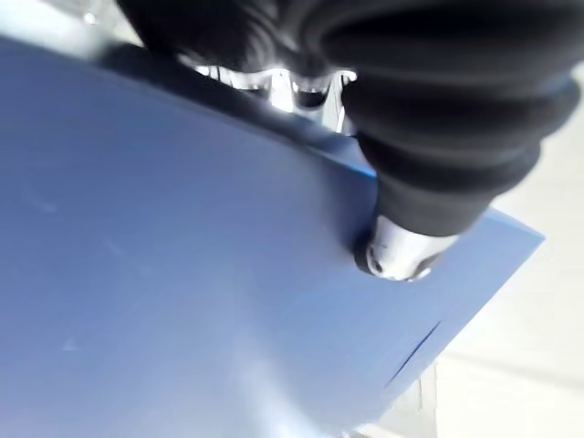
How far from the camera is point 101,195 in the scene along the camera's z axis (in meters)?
0.06

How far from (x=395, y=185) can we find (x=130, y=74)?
0.186 ft

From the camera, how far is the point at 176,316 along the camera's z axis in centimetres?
8.8

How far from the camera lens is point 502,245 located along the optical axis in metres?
0.16

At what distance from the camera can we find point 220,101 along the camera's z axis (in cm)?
6.0

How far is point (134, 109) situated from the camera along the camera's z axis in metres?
0.05

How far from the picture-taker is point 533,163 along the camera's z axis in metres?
0.06

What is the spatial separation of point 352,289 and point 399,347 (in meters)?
0.09

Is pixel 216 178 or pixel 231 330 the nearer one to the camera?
pixel 216 178

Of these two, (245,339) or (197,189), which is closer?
(197,189)

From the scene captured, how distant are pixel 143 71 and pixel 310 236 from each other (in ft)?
0.19

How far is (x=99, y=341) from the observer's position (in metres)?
0.08

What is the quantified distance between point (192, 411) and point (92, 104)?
0.13 metres

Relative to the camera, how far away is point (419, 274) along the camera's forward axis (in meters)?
0.09

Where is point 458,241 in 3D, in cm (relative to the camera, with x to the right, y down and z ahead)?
(7.5, 0.7, 12.9)

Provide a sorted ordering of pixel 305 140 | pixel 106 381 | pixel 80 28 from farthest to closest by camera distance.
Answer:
pixel 106 381, pixel 305 140, pixel 80 28

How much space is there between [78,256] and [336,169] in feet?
0.22

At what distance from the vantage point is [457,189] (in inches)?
2.26

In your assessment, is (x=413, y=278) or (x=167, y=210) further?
(x=413, y=278)

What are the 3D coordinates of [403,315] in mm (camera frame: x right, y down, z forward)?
(56, 47, 146)

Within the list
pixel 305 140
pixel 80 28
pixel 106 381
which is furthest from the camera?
pixel 106 381

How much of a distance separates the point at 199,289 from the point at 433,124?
0.245 ft

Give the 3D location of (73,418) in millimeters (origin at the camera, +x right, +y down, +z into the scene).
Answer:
(-81, 69, 98)
